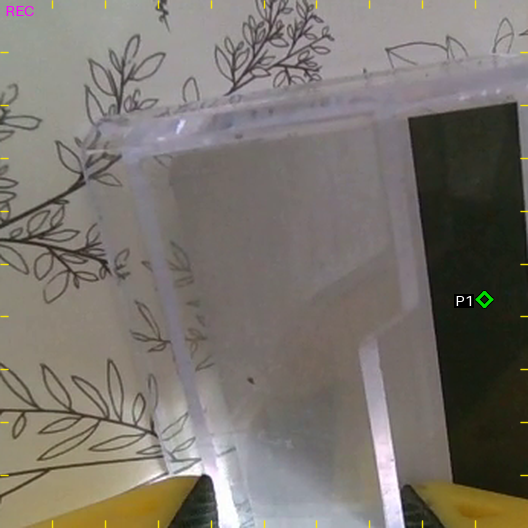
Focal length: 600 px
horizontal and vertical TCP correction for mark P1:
Right 0.8 inches and up 1.4 inches.
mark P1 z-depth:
3.0 inches.
